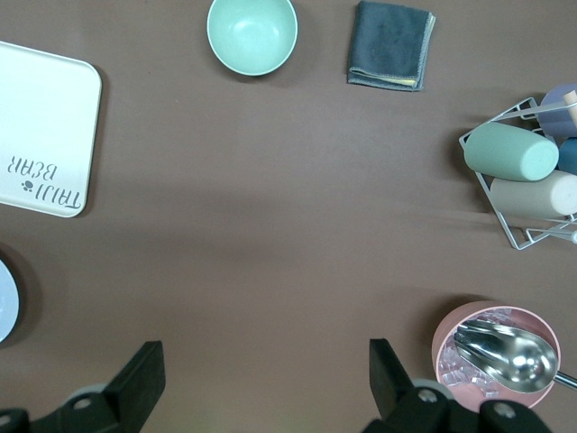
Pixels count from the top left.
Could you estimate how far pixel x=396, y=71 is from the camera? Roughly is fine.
Roughly 56 centimetres
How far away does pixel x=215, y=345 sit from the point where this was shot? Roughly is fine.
Roughly 65 centimetres
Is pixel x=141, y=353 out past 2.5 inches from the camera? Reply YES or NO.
YES
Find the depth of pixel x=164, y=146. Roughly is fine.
Roughly 59 centimetres
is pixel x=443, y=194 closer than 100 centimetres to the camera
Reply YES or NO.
YES
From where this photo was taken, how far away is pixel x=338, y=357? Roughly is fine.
Roughly 65 centimetres
